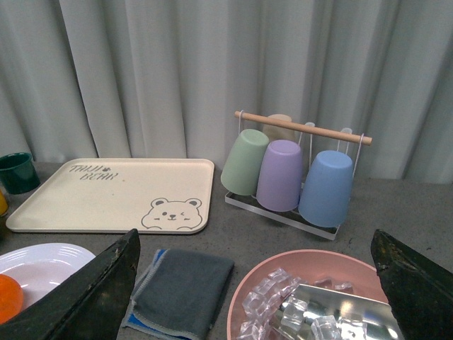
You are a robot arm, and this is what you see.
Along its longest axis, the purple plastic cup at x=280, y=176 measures 0.121 m.
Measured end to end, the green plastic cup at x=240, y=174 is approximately 0.121 m.
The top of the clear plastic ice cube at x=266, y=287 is 0.080 m above the work surface.
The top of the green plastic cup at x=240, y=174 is 0.164 m above the work surface.
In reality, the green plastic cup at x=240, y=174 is 0.064 m wide.
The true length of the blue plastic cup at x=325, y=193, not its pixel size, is 0.121 m.
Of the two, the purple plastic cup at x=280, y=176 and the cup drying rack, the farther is the cup drying rack.
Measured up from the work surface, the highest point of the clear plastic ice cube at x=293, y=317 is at 0.079 m.
